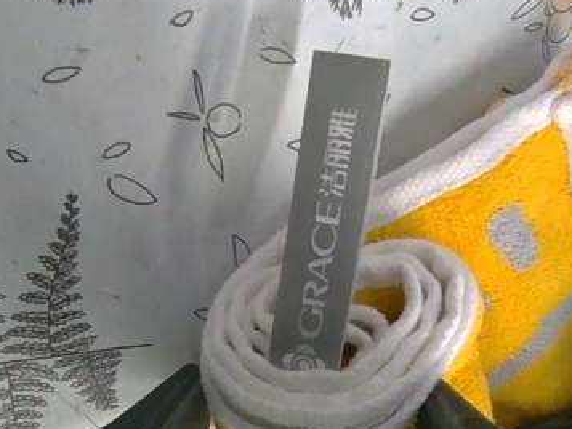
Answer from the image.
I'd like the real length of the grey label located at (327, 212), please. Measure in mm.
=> 55 millimeters
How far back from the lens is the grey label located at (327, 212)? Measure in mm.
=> 119 millimeters
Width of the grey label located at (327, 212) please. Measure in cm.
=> 1.3 centimeters
